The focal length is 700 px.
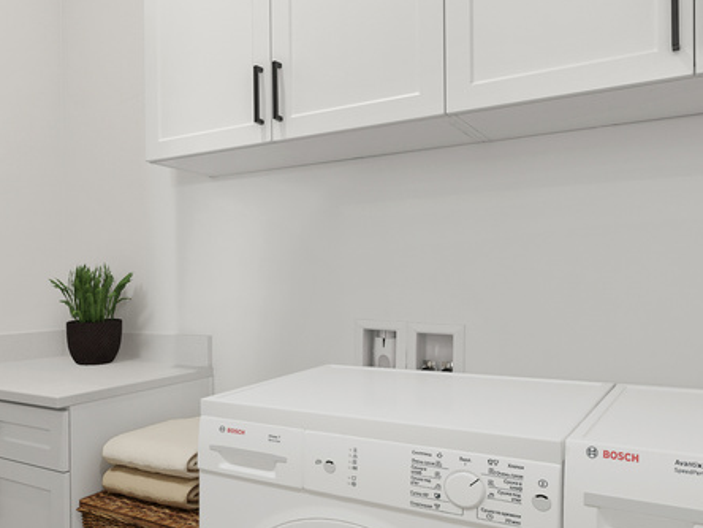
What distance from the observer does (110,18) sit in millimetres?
2332

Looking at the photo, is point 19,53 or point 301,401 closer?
point 301,401

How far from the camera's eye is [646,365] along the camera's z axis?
1.62 m

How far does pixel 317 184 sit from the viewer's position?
1.98 metres

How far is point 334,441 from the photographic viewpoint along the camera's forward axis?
4.03ft

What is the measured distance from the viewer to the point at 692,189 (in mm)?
1595

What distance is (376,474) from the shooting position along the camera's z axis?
3.89 ft

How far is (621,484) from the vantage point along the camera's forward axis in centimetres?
105

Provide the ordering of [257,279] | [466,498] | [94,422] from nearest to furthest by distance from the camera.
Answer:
[466,498]
[94,422]
[257,279]

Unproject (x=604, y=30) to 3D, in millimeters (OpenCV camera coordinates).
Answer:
(426, -406, 1352)

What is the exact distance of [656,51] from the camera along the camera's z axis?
1.32 metres

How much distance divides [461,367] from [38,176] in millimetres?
1577

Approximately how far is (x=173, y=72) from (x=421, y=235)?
0.77 m

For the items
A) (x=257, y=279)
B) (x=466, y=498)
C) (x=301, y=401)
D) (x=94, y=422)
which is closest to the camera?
(x=466, y=498)

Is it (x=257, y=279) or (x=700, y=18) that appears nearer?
(x=700, y=18)

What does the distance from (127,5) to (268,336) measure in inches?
48.4

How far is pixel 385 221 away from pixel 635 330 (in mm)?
628

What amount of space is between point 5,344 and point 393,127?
4.80 feet

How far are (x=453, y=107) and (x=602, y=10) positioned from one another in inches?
11.5

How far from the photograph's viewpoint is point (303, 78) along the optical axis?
1.62 metres

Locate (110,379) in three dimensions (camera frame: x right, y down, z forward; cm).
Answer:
(-67, 32, 182)

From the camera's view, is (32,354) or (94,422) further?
(32,354)

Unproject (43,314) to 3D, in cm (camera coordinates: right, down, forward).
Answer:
(-110, 18, 232)
